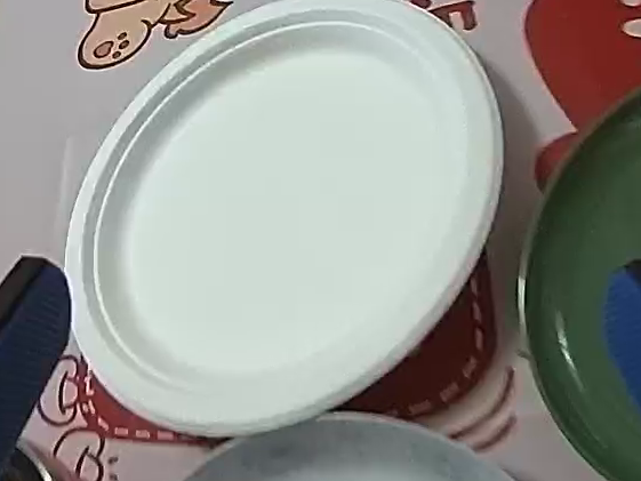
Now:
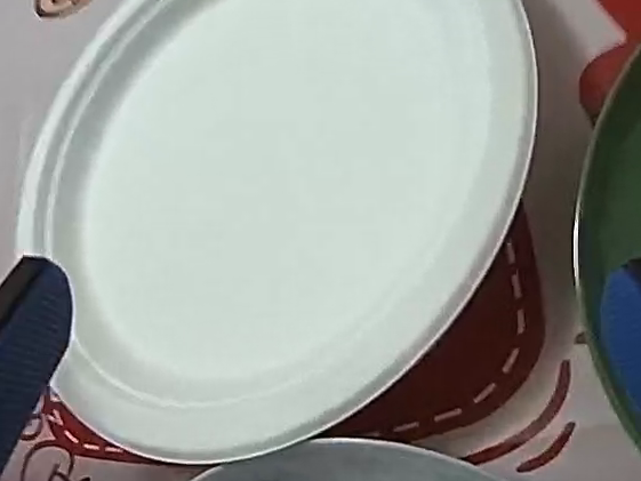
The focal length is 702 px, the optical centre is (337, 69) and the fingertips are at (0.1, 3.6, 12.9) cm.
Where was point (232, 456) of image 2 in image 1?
[252, 428]
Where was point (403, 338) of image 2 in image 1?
[390, 342]
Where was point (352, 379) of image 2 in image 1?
[349, 372]
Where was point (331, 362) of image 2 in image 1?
[329, 363]
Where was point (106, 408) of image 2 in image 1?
[142, 391]
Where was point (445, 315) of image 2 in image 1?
[420, 330]
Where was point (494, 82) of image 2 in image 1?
[468, 158]
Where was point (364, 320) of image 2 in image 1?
[358, 332]
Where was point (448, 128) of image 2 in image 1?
[431, 190]
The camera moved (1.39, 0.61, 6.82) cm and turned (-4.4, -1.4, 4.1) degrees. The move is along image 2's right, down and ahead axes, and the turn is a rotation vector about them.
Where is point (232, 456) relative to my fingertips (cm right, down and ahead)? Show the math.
In image 1: (252, 428)
Lens distortion: large, but it mostly cancels out here
Corrected for the turn = (252, 428) rotated by (4.4, 1.4, -4.1) degrees = (295, 366)
Disparity in y = 366 - 456 = -90 px
Pixels from centre = 366 - 69 = 297 px
Depth = (focal length * move down - pixels from centre * move ahead) / disparity = (702 * 0.61 - 297 * 6.82) / (-90) = (428.22 - 2025.54) / (-90) = -1597.32 / (-90) = 17.7 cm
Right of the camera: about -3.0 cm
Down from the camera: about 11.0 cm
Offset = (right, down, depth) - fingertips = (-3.0, 11.0, 17.7) - (0.1, 3.6, 12.9) = (-3.1, 7.4, 4.8) cm
Between the fingers? no
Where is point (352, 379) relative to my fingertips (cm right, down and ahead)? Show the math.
In image 1: (349, 372)
Lens distortion: large, but it mostly cancels out here
Corrected for the turn = (349, 372) rotated by (4.4, 1.4, -4.1) degrees = (385, 308)
Disparity in y = 308 - 379 = -71 px
Pixels from centre = 308 - 69 = 239 px
Depth = (focal length * move down - pixels from centre * move ahead) / disparity = (702 * 0.61 - 239 * 6.82) / (-71) = (428.22 - 1629.98) / (-71) = -1201.76 / (-71) = 16.9 cm
Right of the camera: about 0.4 cm
Down from the camera: about 8.0 cm
Offset = (right, down, depth) - fingertips = (0.4, 8.0, 16.9) - (0.1, 3.6, 12.9) = (0.3, 4.4, 4.0) cm
Between the fingers? no
